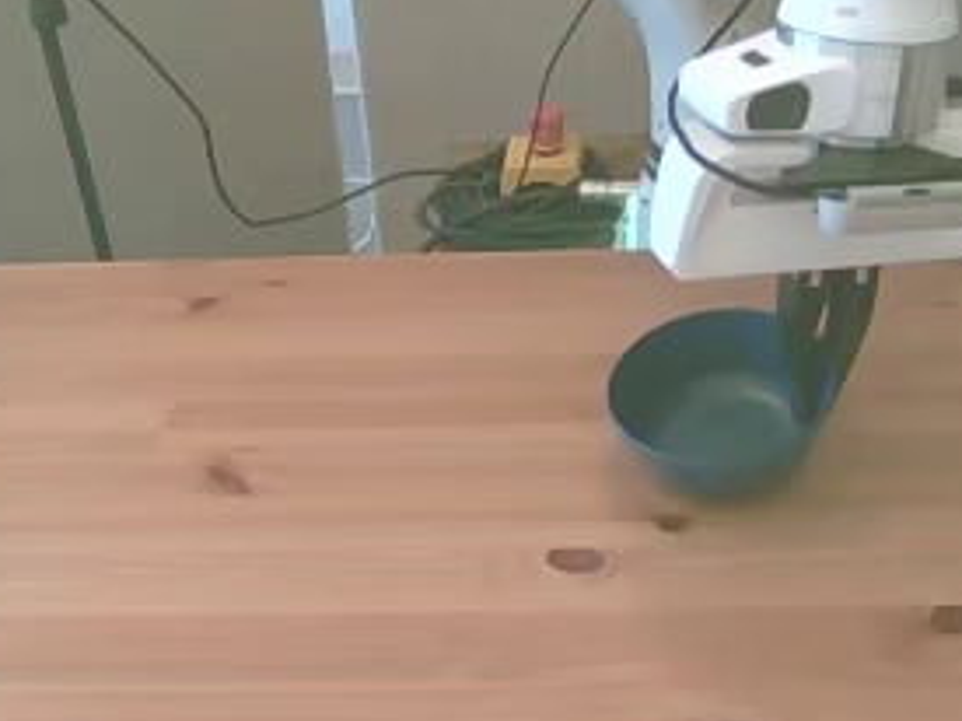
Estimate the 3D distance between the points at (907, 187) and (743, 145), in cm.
10.4
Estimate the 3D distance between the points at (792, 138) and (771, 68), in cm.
3.7
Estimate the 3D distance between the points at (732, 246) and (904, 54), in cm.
12.3
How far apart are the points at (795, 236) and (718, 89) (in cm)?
9.0
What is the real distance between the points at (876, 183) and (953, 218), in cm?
5.1
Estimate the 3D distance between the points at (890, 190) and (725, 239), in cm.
9.2
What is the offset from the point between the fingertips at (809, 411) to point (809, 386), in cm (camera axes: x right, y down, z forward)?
-0.5, -1.4, -2.1
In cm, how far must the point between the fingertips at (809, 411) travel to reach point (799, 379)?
3.0
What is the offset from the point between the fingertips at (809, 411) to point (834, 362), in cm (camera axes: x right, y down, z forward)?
0.8, -2.8, -2.4
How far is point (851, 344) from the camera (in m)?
0.748
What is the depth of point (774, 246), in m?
0.699
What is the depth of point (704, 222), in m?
0.681
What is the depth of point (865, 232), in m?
0.709
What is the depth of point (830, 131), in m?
0.654
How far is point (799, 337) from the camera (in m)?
0.737
